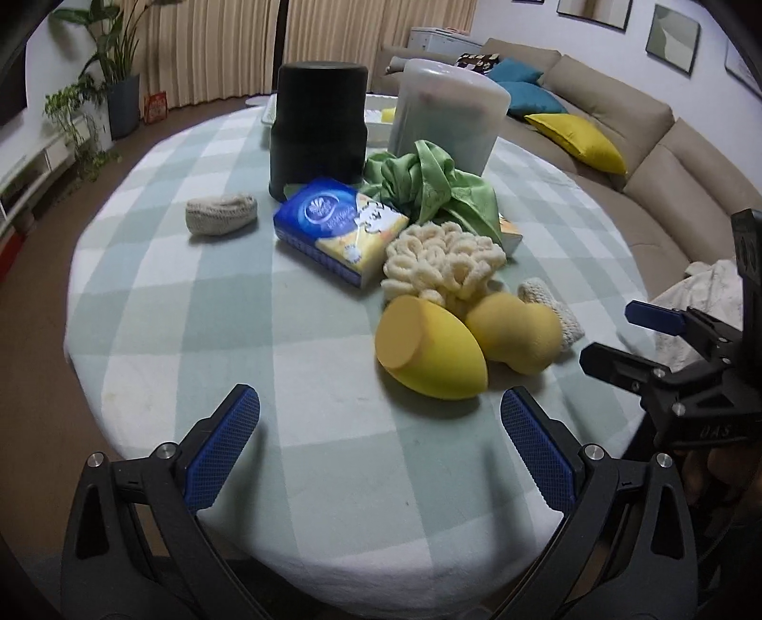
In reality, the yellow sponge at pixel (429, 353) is 36 mm wide.
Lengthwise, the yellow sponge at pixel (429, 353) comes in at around 57 mm.
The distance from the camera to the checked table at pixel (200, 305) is 148 mm.
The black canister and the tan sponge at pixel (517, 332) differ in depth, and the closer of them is the tan sponge.
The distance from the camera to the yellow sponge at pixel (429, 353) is 113 mm.
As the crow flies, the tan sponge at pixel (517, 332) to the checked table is 170 mm.
